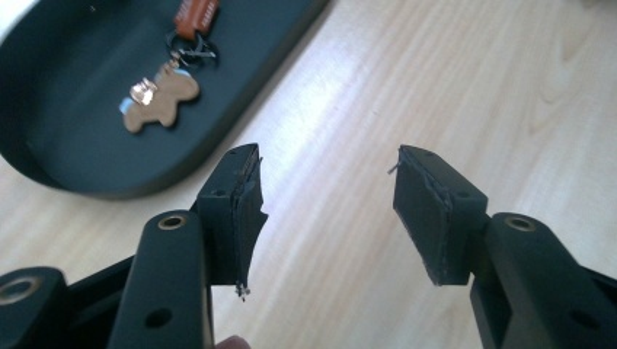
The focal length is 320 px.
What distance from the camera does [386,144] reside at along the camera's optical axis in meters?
0.224

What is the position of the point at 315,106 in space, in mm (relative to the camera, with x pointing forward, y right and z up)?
(231, 6, 49)

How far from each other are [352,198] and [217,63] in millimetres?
143

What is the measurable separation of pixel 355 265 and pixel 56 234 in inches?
7.80

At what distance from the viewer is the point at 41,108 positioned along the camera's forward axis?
8.91 inches

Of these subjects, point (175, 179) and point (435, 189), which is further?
point (175, 179)

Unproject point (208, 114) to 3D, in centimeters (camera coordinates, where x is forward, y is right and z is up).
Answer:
(22.8, -7.1, 4.3)

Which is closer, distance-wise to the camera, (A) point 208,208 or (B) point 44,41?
(A) point 208,208

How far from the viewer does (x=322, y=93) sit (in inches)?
9.18

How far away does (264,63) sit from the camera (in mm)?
211

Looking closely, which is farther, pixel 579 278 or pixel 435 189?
pixel 435 189

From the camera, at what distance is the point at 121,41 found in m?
0.242

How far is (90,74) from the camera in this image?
235 mm

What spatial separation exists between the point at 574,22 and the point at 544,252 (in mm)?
287

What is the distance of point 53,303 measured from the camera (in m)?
0.055

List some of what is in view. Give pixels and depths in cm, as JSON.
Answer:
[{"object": "keychain", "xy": [162, 93], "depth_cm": 22.8}, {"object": "tray", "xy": [66, 137], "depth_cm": 22.2}]

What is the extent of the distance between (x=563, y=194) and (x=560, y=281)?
206 mm

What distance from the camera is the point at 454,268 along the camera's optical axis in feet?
0.270
